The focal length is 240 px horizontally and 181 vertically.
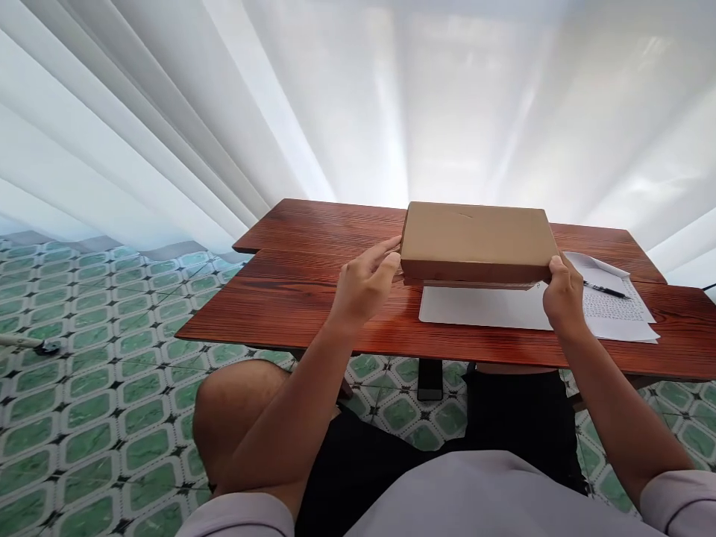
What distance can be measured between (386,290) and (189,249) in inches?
54.36

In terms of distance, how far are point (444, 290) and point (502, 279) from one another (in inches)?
4.61

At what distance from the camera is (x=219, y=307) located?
508 millimetres

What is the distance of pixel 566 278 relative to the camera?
0.215m

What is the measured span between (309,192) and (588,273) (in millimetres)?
801

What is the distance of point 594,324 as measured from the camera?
0.320 meters

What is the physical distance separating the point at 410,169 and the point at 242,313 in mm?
516

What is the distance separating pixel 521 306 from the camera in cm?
35.8

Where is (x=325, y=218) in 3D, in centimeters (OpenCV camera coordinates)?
(-6.9, -15.3, 61.3)

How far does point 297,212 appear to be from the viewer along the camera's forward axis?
673 millimetres

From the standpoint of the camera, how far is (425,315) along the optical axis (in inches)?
15.43

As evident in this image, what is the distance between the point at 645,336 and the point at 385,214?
23.64 inches

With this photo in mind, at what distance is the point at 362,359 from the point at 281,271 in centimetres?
54.7

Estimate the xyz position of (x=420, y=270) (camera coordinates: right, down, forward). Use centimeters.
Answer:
(8.1, 0.3, 31.3)

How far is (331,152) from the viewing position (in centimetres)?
61.9

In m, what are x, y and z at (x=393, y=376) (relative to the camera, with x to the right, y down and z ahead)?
(0.113, 0.473, 0.789)

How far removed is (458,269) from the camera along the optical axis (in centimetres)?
29.2

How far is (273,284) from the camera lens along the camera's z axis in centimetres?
51.2
